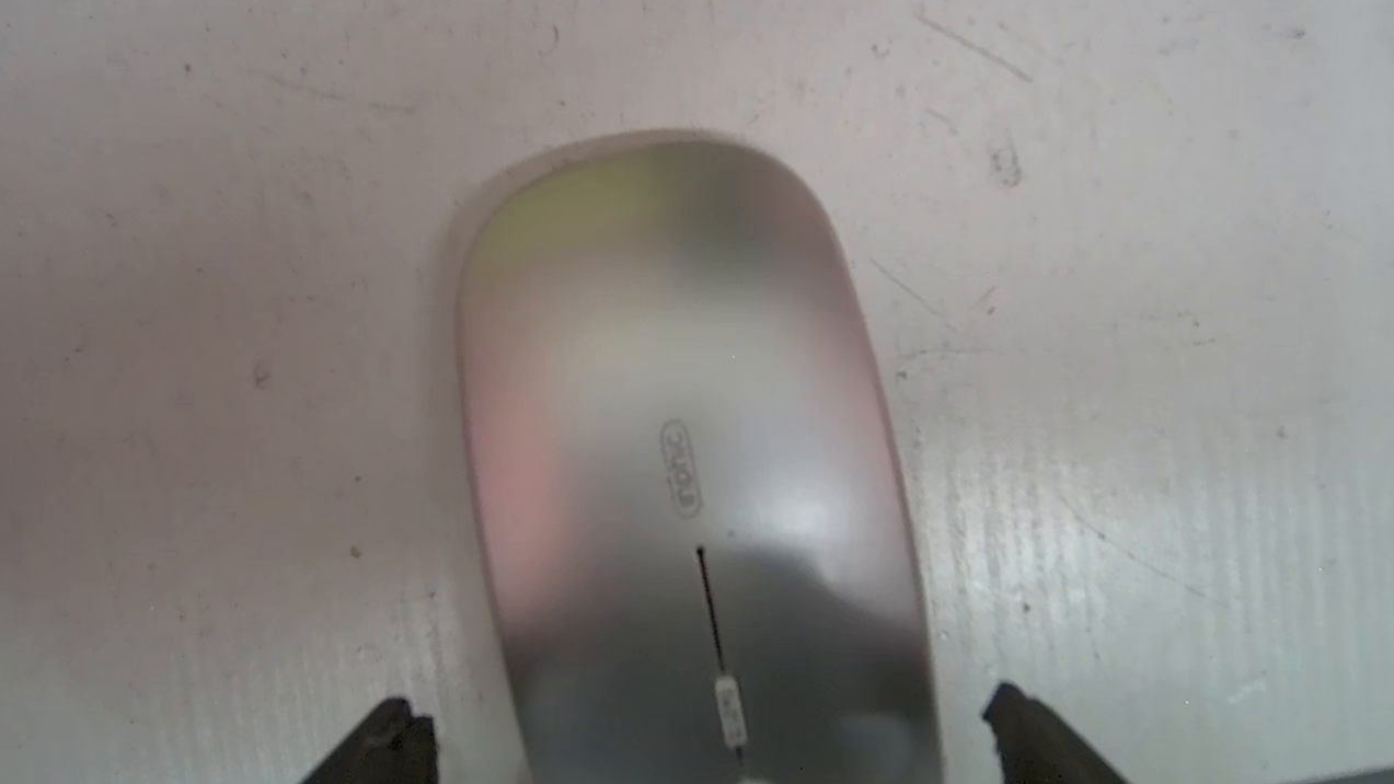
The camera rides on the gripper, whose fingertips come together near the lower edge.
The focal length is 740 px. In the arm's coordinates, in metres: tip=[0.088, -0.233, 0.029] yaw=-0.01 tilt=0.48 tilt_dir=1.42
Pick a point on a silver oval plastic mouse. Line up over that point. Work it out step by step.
Silver oval plastic mouse: at (690, 495)
Spot straight below the gripper: (702, 743)
Error right in the image ≈ -0.001 m
Error up in the image ≈ 0.031 m
Image right, in the arm's axes = (cos(yaw), sin(yaw)) = (cos(-0.01), sin(-0.01)) = (1.000, -0.010)
Image up, in the arm's axes = (-sin(yaw), cos(yaw)) = (0.010, 1.000)
Move = error right · image right + error up · image up = -0.001 · (1.000, -0.010) + 0.031 · (0.010, 1.000) = (-0.001, 0.031) m
New position = tip + move = (0.088, -0.233) + (-0.001, 0.031) = (0.087, -0.202) m
Length of the move = √((-0.001)² + 0.031²) = 0.031 m
Lined up before the move (within 0.02 m)? 0.031 ≥ 0.02, so no
